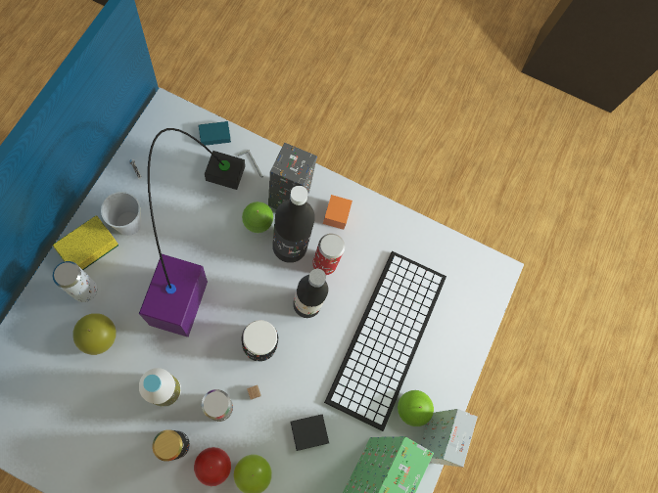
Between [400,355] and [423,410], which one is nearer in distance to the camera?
[423,410]

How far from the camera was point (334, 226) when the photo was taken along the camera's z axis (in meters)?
1.364

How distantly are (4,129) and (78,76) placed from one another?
125.9 cm

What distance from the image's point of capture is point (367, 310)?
1.305 meters

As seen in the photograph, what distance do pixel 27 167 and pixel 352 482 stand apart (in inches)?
32.87

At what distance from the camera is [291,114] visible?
7.493 ft

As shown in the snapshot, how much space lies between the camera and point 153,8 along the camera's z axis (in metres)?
2.358

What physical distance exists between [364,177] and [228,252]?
1016 mm

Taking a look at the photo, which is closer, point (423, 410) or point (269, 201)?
point (423, 410)

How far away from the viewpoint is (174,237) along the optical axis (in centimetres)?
131.9

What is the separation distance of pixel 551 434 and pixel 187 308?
1419 millimetres

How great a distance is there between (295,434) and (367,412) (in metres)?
0.153

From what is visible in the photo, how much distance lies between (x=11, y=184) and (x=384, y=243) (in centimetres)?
76.1

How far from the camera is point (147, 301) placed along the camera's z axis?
3.745 feet

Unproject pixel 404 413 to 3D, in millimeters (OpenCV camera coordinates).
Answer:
(148, 327, 1211)

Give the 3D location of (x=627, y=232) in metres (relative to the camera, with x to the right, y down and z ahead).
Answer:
(1.078, -0.051, 2.291)

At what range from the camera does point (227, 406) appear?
1097mm

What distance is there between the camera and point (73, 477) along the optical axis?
1152mm

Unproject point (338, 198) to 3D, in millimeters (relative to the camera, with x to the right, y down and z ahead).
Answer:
(20, -106, 1347)

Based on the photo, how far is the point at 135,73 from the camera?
4.295 ft
